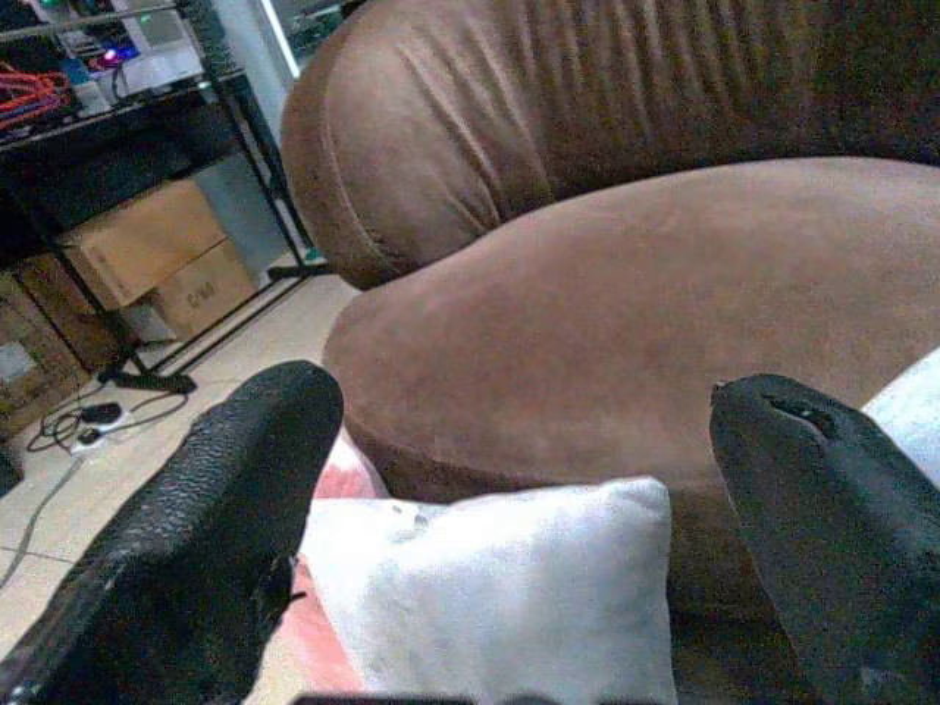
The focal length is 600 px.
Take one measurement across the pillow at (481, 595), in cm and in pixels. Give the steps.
Actual span: about 22.4 cm
Edge pixels: (322, 601), (664, 590)
Apparent span = sqrt((664 - 322)^2 + (601 - 590)^2) = 342 px
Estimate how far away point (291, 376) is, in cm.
9.0
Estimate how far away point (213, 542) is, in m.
0.062
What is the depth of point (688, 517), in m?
0.376
